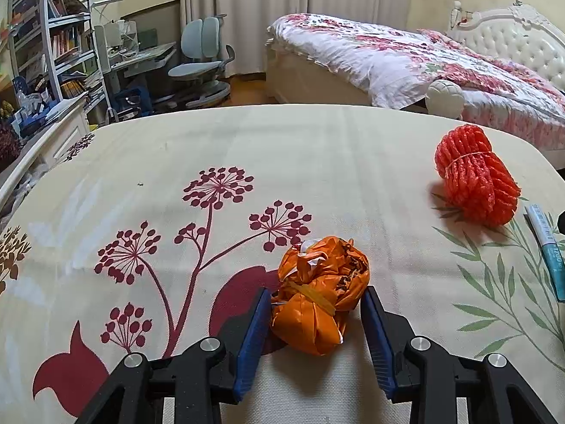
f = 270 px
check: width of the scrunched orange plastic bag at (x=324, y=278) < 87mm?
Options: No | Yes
Yes
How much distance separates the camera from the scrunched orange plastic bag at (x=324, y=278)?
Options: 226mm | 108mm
108mm
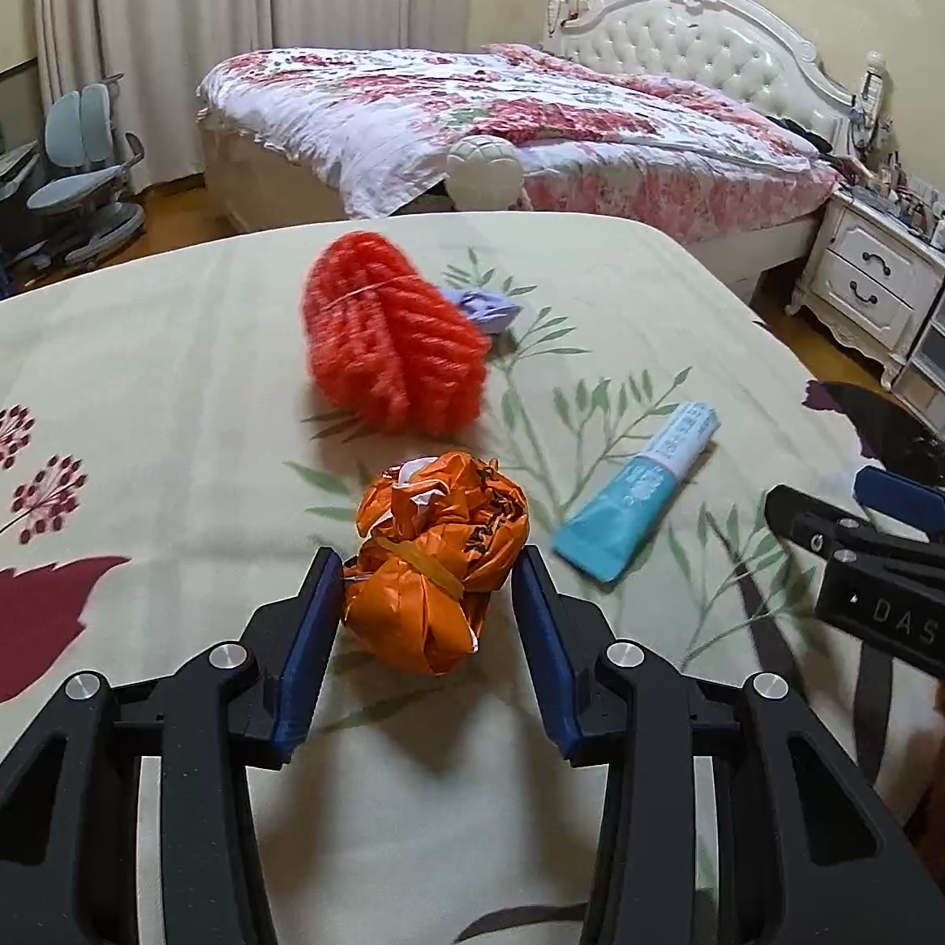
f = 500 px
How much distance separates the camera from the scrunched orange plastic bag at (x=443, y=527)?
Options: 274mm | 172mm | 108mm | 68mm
108mm
